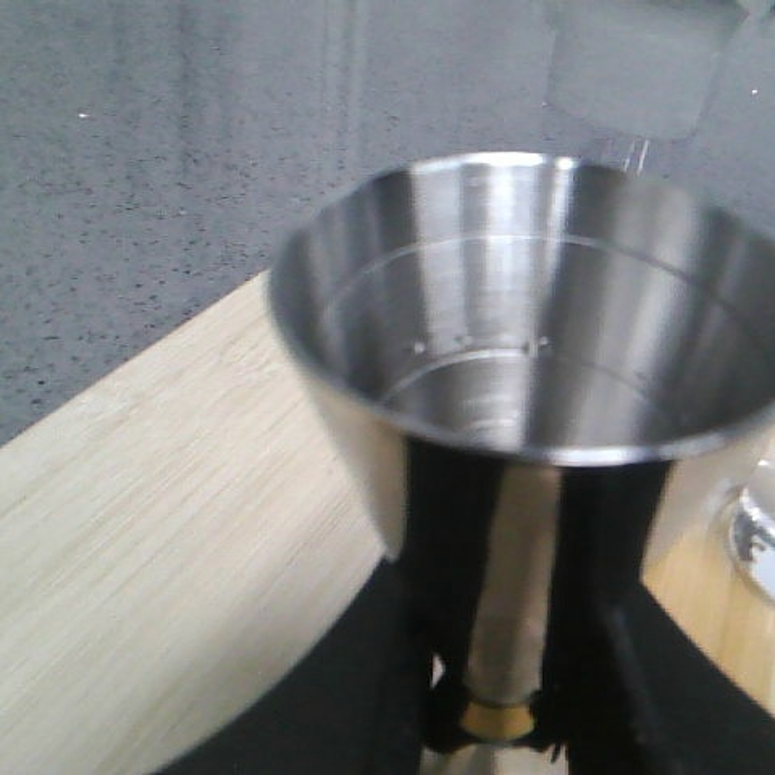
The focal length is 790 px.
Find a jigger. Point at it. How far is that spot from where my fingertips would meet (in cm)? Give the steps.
Where the fingertips would meet: at (501, 581), depth ≈ 11.6 cm
Jigger: at (523, 331), depth ≈ 10.7 cm
Forward = object depth − fingertip depth = 10.7 − 11.6 = -0.9 cm
Right of the fingertips ≈ 0.3 cm
Down from the fingertips ≈ -3.6 cm
Total distance = √(forward² + right² + down²) = √((-0.9)² + 0.3² + (-3.6)²) = 3.7 cm
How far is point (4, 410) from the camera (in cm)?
22.5
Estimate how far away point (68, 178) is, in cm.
32.8
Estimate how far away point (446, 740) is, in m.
0.065
